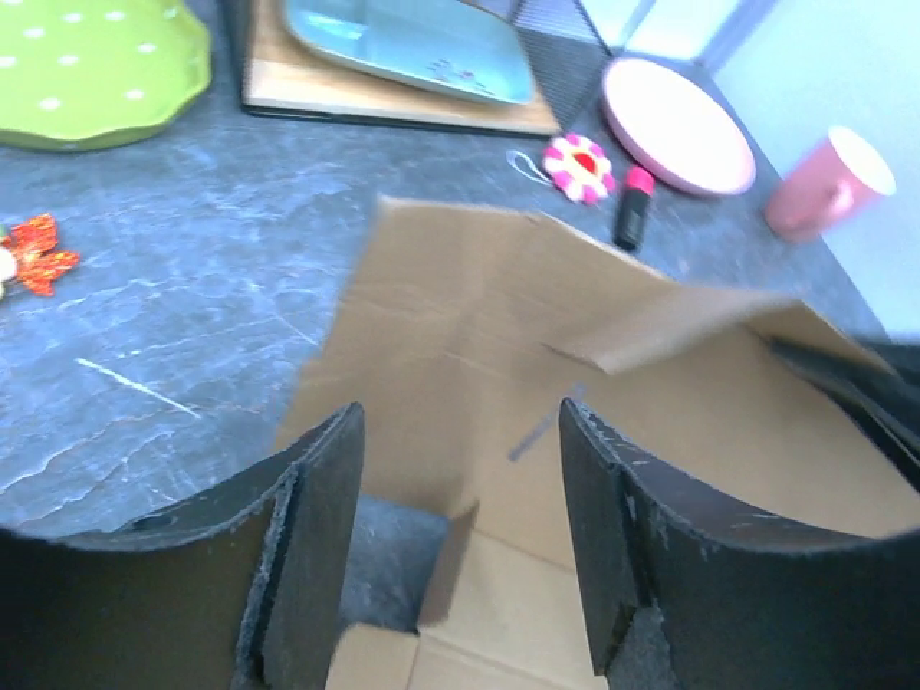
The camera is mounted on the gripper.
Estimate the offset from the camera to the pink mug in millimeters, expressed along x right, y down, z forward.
(370, -171, 547)
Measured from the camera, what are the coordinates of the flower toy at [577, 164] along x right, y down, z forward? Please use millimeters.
(100, -167, 516)
